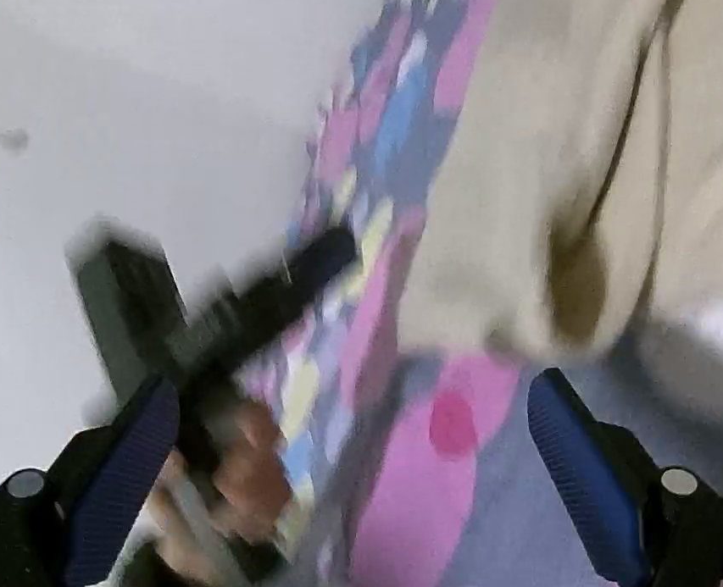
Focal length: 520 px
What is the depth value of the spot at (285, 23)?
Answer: Estimated at 97.5 cm.
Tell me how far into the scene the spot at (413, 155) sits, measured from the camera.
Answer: Roughly 44.0 cm from the viewpoint.
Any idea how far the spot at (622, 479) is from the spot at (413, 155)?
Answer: Straight line: 39.4 cm.
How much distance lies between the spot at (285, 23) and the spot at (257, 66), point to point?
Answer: They're about 18.3 cm apart.
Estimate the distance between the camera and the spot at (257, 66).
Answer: The camera is 113.3 cm from the spot at (257, 66).
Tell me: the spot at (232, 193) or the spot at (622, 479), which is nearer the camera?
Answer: The spot at (622, 479) is closer.
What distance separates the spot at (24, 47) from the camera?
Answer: I'd say 110.7 cm.
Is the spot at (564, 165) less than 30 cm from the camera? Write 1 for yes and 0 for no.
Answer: 1
